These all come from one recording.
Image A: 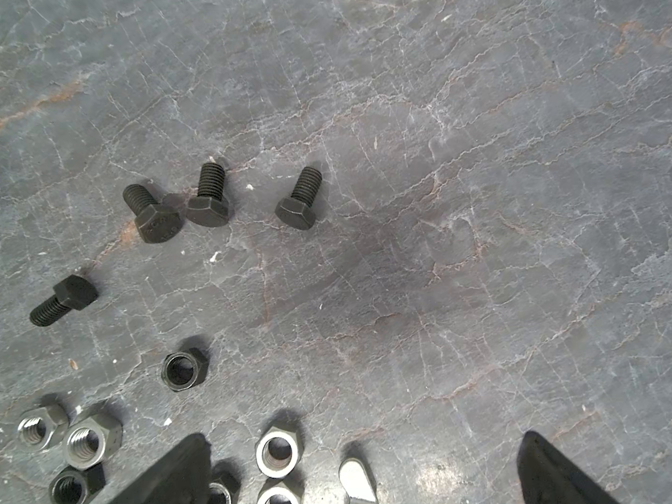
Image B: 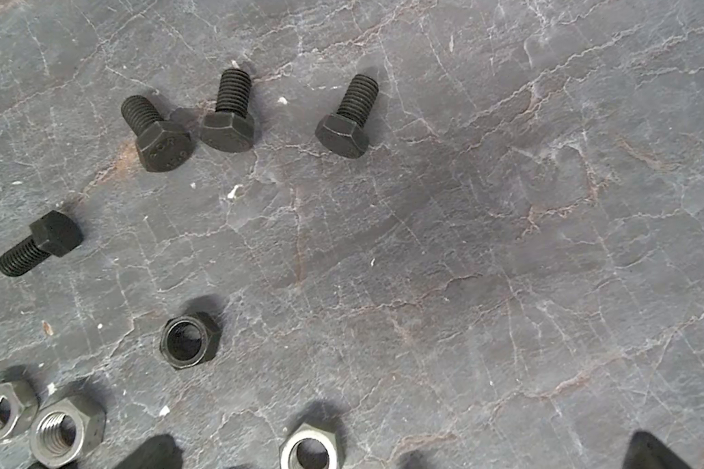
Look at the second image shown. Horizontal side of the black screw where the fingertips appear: right
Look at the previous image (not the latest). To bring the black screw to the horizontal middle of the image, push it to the right.
